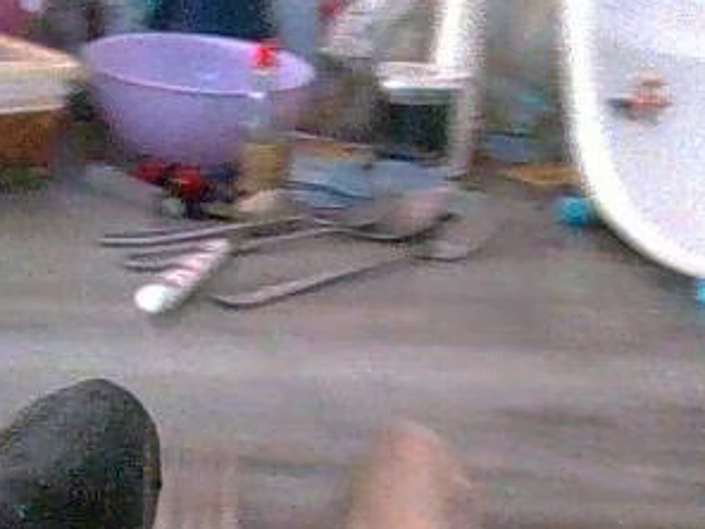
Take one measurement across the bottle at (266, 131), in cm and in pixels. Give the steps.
Real size: about 7.9 cm
Endpoints: (261, 188), (274, 44)
Apparent size = sqrt((274 - 261)^2 + (188 - 44)^2) = 145 px
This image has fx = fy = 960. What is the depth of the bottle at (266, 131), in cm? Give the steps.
Distance = focal length * real size / apparent size = 960 * 7.9 / 145 = 52.3 cm
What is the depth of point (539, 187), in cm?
63.4
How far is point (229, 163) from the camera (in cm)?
55.6
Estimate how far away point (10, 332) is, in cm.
37.6
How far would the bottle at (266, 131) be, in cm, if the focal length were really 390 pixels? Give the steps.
Distance = focal length * real size / apparent size = 390 * 7.9 / 145 = 21.2 cm
